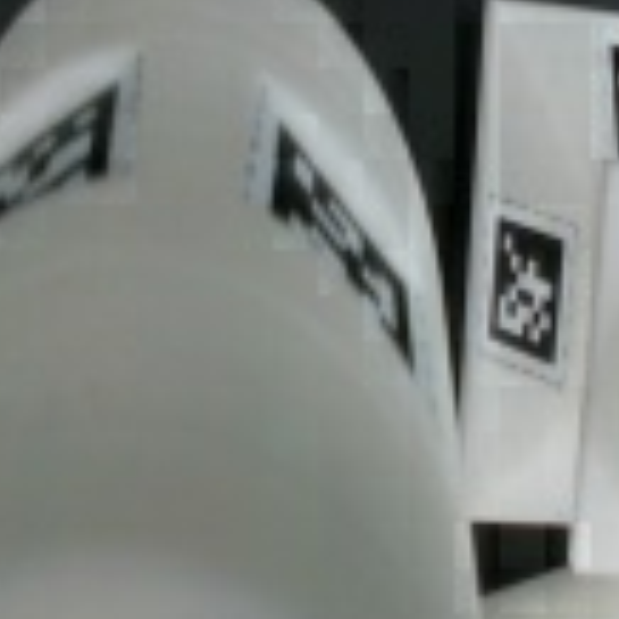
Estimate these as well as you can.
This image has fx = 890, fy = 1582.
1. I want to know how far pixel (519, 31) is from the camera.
243mm
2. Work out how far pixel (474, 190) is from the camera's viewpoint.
253mm
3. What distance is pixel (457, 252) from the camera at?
259mm
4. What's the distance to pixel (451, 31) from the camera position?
250mm
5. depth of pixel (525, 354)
252mm
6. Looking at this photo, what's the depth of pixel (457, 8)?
250mm
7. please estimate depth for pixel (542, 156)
242mm
